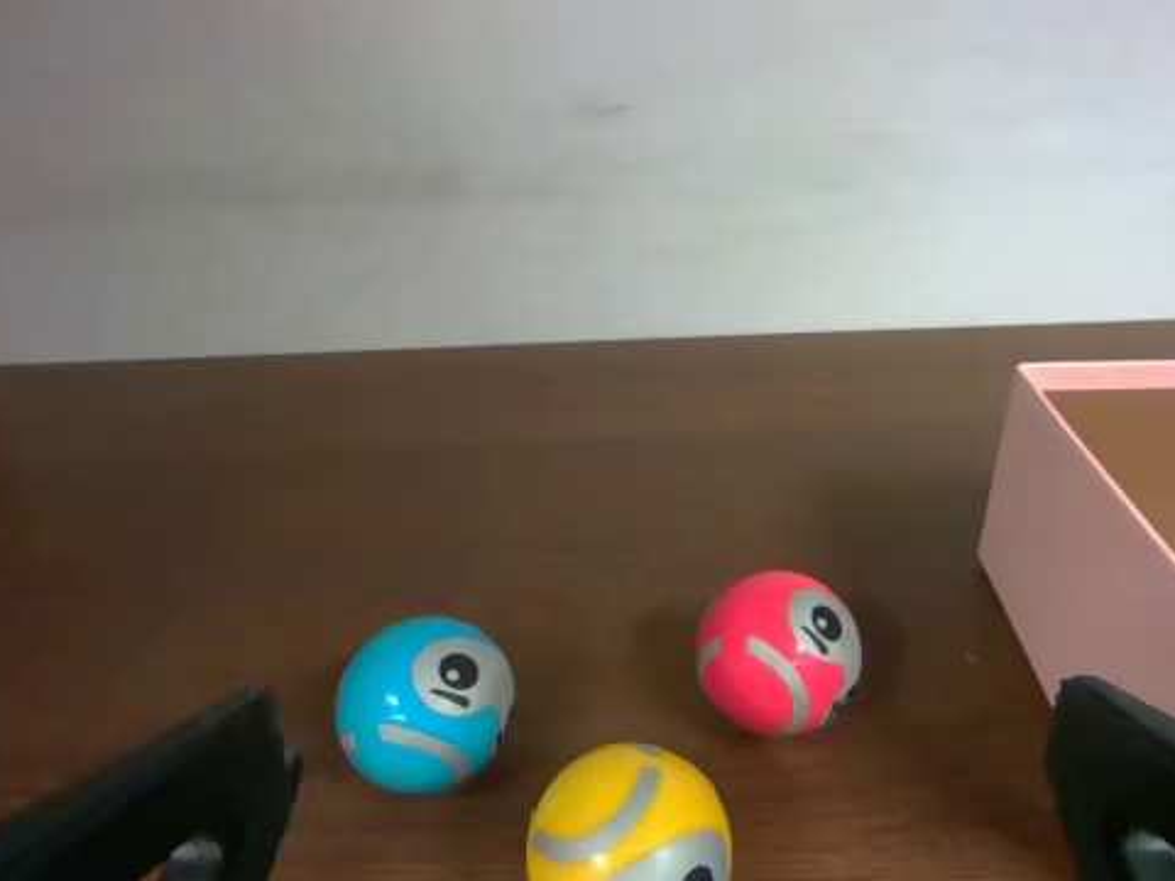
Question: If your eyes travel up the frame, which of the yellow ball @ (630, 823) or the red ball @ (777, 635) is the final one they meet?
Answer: the red ball

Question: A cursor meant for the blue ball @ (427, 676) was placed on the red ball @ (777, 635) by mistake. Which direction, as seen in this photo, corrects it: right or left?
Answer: left

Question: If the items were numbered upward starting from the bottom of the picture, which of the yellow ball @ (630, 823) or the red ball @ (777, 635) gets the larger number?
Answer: the red ball

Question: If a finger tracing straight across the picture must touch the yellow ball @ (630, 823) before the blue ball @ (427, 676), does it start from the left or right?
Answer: right

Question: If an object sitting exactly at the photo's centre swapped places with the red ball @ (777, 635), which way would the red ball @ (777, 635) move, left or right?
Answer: left

